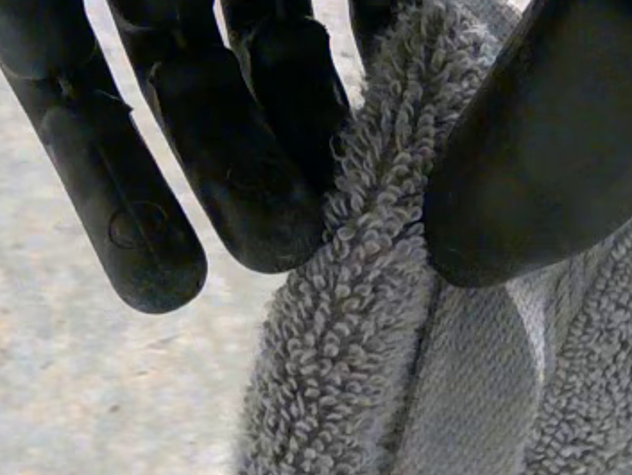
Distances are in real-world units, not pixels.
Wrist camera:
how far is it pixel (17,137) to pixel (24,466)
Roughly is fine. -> Pixel (17,137) and pixel (24,466) are 270 millimeters apart.
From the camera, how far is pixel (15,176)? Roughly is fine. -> Pixel (15,176) has a depth from the camera of 601 millimeters.
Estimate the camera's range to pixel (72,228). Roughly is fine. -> Judging by eye, pixel (72,228) is 611 millimeters from the camera.
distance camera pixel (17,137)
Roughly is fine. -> In camera coordinates, pixel (17,137) has a depth of 608 millimeters.
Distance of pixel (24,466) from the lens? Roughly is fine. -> Pixel (24,466) has a depth from the camera of 561 millimeters.
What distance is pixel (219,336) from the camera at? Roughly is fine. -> Relative to the camera, pixel (219,336) sits at a depth of 648 millimeters.
